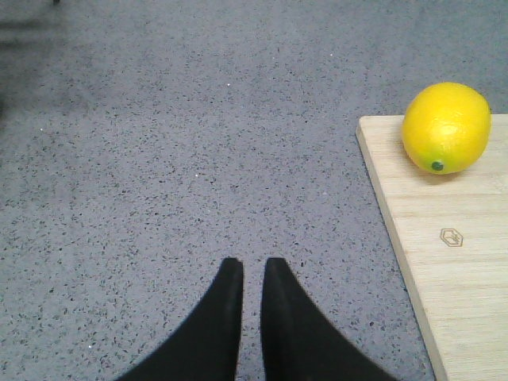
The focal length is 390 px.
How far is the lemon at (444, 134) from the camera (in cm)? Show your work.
True span ≈ 7.9 cm
Edges: (437, 173), (455, 82)
Apparent span = √((455 − 437)² + (173 − 82)²) = 93 px
Depth = focal length × true span ÷ apparent span = 390 × 7.9 ÷ 93 = 33.1 cm
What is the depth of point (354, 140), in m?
0.389
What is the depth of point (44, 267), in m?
0.292
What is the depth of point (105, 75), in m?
0.437
